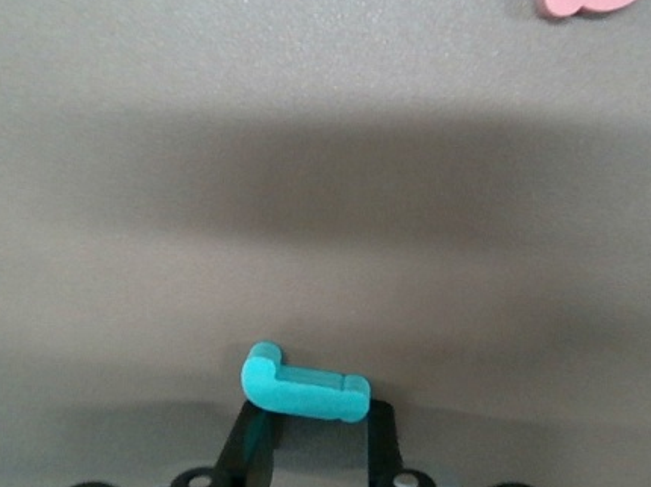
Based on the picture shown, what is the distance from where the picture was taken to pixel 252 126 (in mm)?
135

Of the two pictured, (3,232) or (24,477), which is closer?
(3,232)

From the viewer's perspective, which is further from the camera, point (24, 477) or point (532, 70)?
point (24, 477)

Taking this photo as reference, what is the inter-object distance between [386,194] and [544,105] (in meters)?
0.041

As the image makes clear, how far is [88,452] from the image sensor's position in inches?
6.54

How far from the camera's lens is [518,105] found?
12.9cm

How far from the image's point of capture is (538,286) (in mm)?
142

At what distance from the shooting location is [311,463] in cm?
16.3

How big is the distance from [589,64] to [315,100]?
0.062m

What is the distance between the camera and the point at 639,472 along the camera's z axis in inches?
6.17

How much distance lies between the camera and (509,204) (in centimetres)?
13.6

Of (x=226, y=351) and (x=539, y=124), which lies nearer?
(x=539, y=124)

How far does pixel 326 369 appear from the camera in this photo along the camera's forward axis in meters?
0.153

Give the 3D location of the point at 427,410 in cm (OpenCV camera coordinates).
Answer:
(2.7, 4.4, 15.5)

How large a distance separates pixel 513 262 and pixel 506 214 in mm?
12

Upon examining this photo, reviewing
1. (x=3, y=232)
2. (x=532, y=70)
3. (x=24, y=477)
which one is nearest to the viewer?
(x=532, y=70)

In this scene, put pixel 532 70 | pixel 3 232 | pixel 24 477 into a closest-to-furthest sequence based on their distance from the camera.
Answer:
pixel 532 70, pixel 3 232, pixel 24 477

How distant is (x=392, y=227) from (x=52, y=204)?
83 mm

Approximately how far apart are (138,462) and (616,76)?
0.514 ft

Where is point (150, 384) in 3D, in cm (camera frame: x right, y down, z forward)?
(-4.6, 3.7, 15.8)

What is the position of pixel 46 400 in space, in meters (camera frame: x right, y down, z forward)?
(-0.075, 0.042, 0.162)

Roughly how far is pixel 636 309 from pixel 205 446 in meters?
0.118

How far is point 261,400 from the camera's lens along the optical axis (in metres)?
0.147
